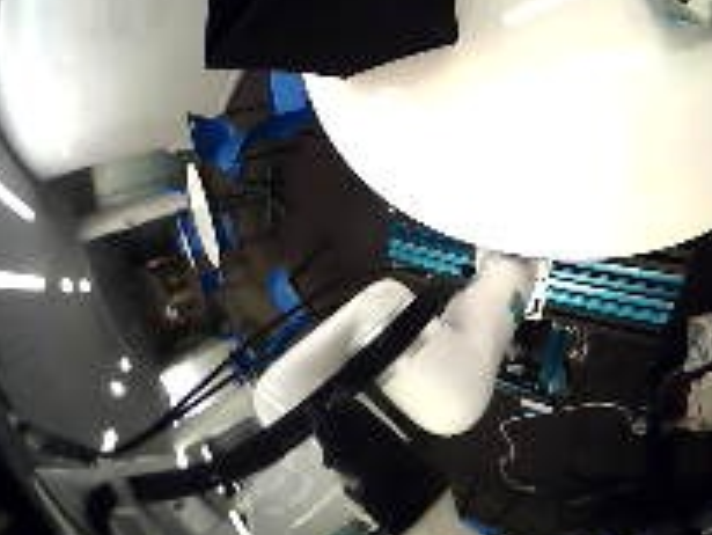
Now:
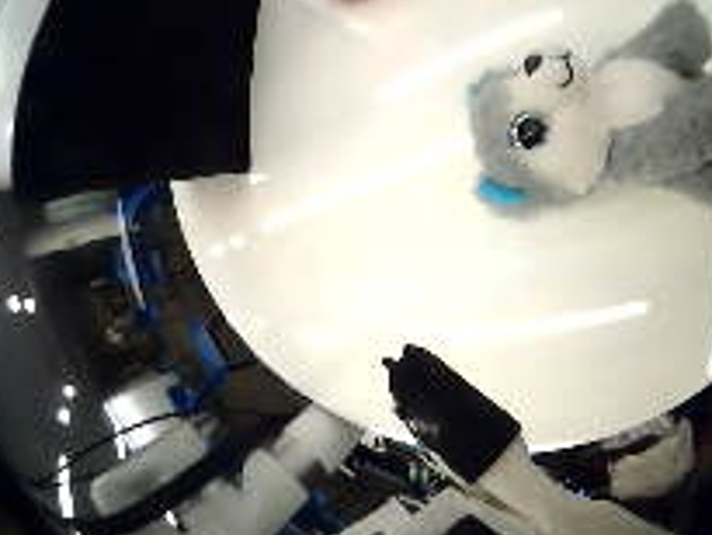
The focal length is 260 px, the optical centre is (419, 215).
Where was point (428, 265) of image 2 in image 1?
[629, 80]
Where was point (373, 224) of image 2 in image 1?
[588, 59]
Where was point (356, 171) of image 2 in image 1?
[572, 29]
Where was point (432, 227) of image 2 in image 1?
[629, 57]
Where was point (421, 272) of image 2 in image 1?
[625, 86]
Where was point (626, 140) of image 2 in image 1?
[711, 7]
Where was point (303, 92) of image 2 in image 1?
out of view
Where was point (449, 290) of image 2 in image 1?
[643, 95]
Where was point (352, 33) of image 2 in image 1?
out of view
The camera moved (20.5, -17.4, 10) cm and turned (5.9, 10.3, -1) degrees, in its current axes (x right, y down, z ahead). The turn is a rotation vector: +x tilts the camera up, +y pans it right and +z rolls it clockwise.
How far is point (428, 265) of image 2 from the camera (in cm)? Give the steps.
Same point in image 1: (629, 80)
Lens distortion: too large to triangulate
Depth by eye ≈ 20.1 cm
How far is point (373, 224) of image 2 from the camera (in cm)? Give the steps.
Same point in image 1: (588, 59)
Lens distortion: too large to triangulate
Depth by eye ≈ 21.8 cm
